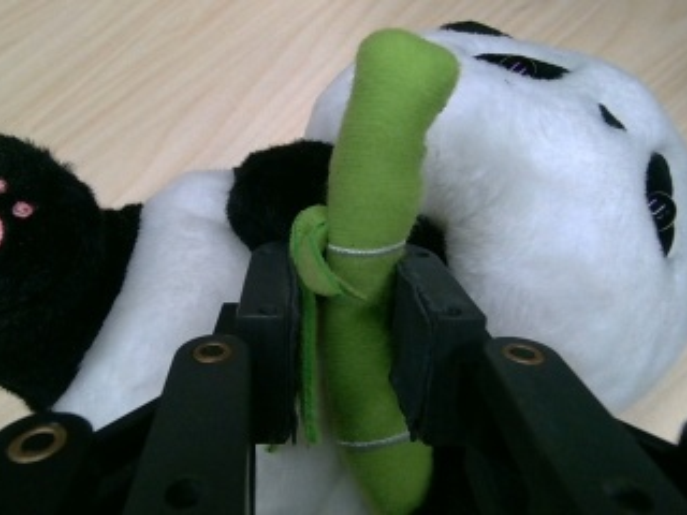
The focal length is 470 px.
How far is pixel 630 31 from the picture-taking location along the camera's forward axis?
0.257 metres

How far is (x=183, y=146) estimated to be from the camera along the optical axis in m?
0.241

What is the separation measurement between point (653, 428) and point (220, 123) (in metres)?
0.245

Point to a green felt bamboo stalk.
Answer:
[378,162]

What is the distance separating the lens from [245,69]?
254 millimetres

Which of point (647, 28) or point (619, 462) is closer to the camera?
point (619, 462)

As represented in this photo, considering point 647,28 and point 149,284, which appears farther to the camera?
point 647,28

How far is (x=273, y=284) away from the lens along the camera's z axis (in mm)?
86

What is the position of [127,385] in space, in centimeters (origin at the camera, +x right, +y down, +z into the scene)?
(-4.3, 2.5, 8.8)

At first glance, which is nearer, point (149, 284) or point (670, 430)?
point (149, 284)

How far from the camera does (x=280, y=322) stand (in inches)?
2.98

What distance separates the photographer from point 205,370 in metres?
0.065

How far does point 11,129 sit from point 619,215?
29.1 cm

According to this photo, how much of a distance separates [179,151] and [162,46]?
2.76 inches

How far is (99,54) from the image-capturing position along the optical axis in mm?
258

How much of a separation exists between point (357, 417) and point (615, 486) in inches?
2.26

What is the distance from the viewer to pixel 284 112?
0.807 feet

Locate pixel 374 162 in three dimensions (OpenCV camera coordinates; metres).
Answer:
(0.005, -0.017, 0.084)
